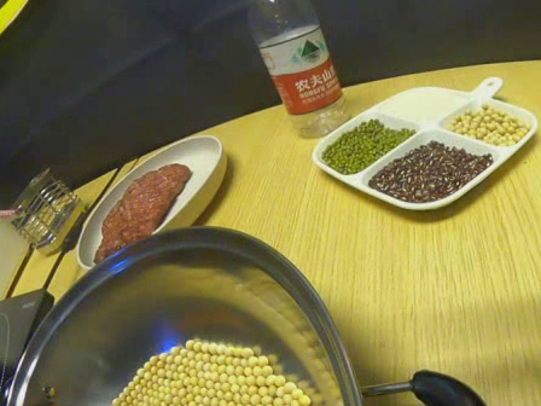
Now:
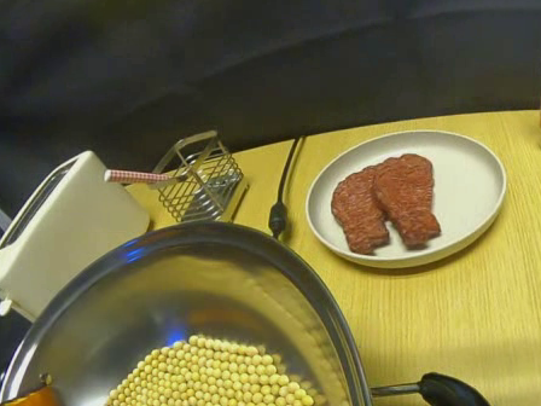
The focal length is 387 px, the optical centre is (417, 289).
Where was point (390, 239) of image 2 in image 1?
hidden
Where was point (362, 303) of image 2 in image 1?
hidden
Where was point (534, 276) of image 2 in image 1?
hidden
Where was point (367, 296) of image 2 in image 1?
hidden
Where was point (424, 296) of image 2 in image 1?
hidden
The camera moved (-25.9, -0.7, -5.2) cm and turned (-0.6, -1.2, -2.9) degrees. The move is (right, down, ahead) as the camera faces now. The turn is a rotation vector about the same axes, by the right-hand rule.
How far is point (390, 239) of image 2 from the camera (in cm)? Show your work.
In image 1: hidden, so can't triangulate
Estimated depth ≈ 37.1 cm
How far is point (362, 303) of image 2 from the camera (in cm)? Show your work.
In image 1: hidden, so can't triangulate
Estimated depth ≈ 34.1 cm
